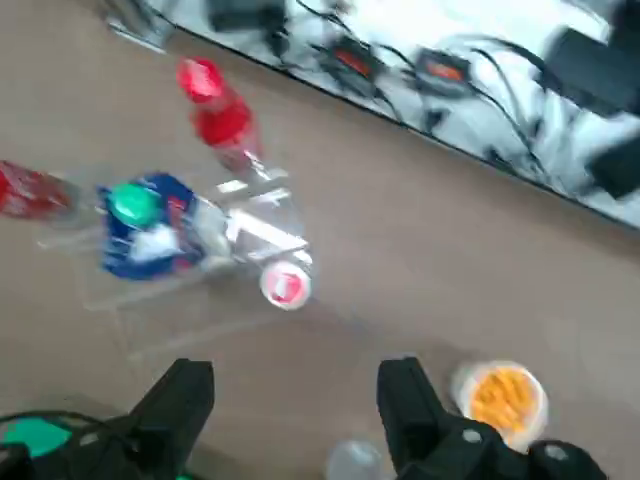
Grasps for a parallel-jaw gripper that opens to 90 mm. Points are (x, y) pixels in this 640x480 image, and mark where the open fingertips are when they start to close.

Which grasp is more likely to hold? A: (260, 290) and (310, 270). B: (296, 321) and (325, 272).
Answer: A

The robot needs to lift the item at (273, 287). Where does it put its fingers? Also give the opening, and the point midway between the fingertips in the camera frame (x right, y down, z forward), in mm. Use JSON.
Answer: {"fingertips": [[257, 271], [315, 296]], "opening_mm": 82, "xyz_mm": [-48, 52, 508]}

